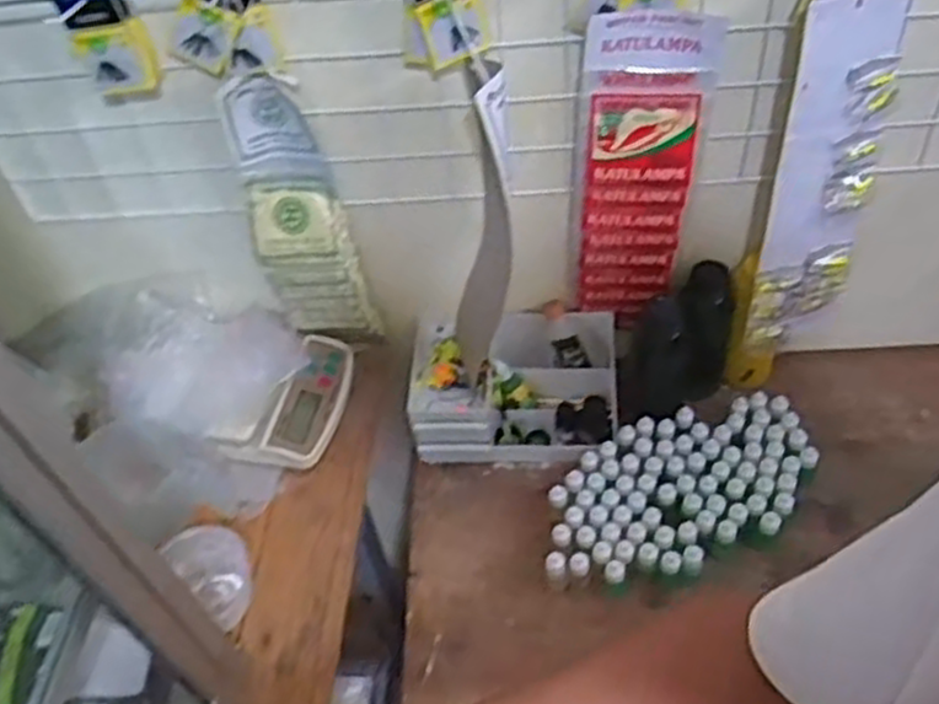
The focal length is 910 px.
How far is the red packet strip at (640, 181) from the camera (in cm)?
89.6
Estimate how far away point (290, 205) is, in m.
0.905
